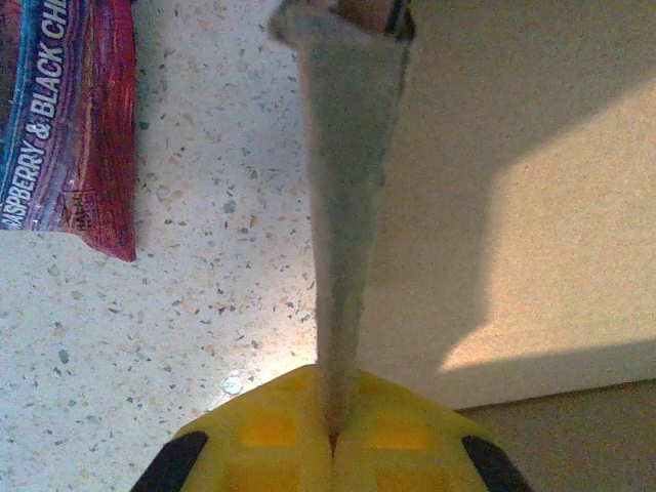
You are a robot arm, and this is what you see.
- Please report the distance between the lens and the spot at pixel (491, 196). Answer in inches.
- 5.8 in
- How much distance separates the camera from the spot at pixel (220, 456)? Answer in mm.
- 58 mm
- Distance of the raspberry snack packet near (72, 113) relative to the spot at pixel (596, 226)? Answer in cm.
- 18.1 cm
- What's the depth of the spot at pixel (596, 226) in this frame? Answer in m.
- 0.153 m
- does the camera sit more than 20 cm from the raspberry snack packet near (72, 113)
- no
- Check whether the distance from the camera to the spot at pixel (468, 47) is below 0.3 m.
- yes
